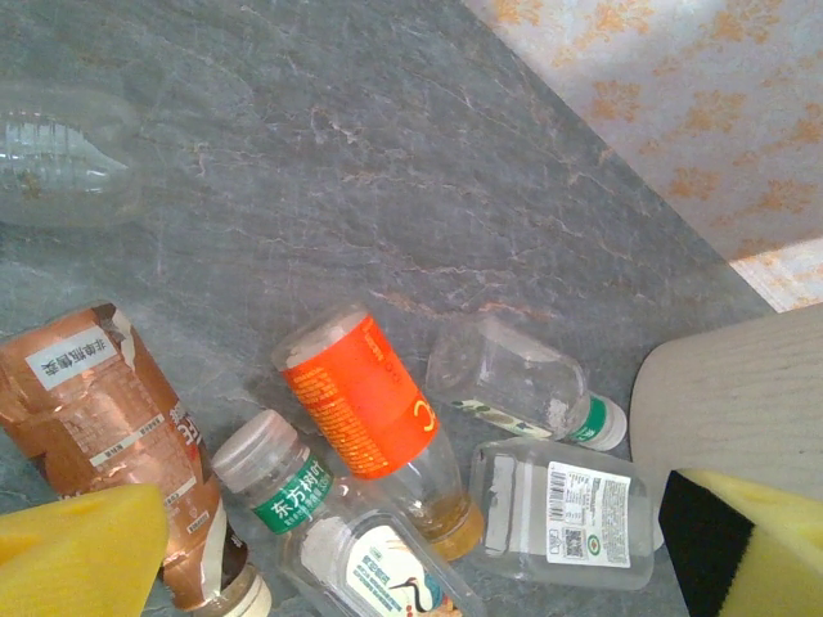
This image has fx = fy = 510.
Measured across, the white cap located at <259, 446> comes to 0.026 m.
